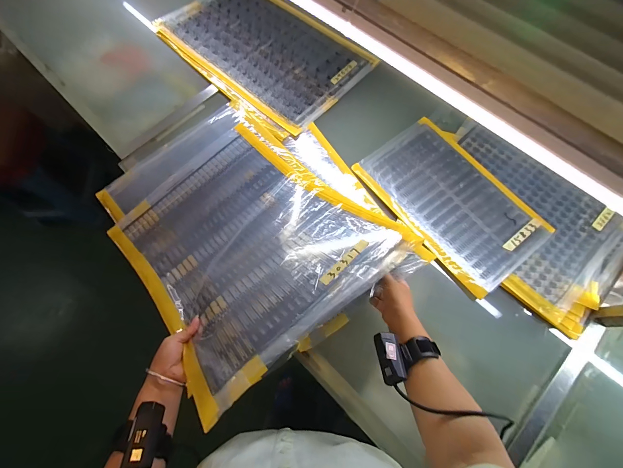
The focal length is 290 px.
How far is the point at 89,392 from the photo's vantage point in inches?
50.76

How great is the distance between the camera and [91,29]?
38.11 inches

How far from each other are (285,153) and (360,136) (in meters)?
0.272

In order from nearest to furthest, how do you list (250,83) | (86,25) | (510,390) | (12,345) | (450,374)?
1. (450,374)
2. (510,390)
3. (250,83)
4. (86,25)
5. (12,345)

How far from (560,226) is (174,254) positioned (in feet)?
2.920

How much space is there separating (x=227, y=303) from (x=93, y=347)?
4.003ft

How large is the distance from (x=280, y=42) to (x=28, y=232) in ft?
5.127

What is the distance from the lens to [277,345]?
1.361 ft

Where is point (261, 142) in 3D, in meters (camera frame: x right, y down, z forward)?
(-0.131, -0.239, 0.753)

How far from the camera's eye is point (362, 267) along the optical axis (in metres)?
0.474

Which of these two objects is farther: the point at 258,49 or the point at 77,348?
the point at 77,348

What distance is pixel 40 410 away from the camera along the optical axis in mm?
1209

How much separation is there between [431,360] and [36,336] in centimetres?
155.4

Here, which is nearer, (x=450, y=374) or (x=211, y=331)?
(x=450, y=374)

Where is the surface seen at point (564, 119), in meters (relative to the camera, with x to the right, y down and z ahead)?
(0.379, -0.171, 0.429)

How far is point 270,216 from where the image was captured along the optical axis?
2.175 ft

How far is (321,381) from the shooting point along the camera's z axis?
0.588 meters

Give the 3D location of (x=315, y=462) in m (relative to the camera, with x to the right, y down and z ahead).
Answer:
(0.004, 0.233, 0.292)

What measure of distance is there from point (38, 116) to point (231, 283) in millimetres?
1372

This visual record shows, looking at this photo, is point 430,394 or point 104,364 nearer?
point 430,394

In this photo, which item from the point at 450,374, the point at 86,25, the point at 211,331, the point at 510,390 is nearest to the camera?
the point at 450,374

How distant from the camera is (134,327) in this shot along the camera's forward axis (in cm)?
138.5

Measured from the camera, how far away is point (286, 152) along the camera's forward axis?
2.492 ft
